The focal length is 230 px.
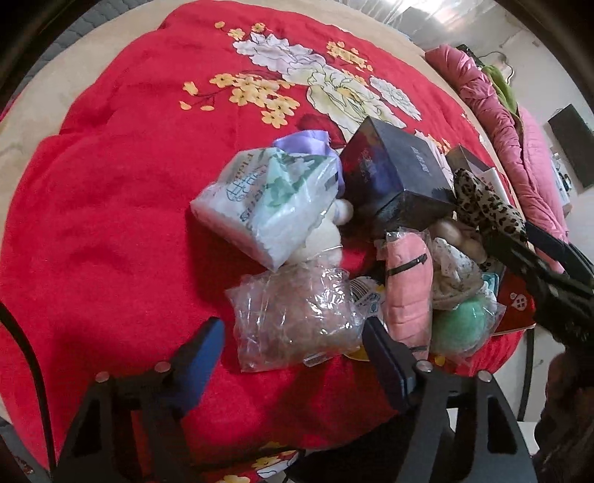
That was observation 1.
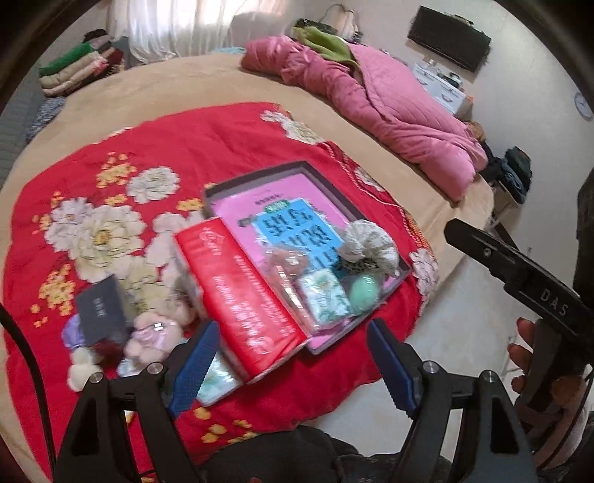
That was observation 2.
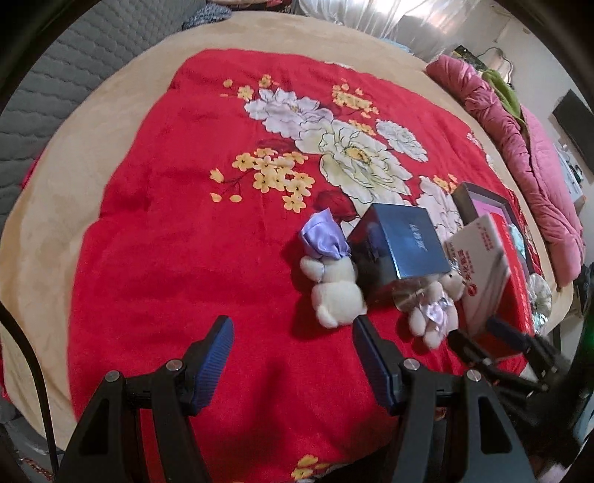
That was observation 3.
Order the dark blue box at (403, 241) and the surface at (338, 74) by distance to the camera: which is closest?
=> dark blue box at (403, 241)
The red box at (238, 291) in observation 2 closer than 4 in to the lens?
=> No.
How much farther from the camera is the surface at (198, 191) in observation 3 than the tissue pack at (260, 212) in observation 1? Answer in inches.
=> 4.9
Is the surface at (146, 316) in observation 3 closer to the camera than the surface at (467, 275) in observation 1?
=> No.
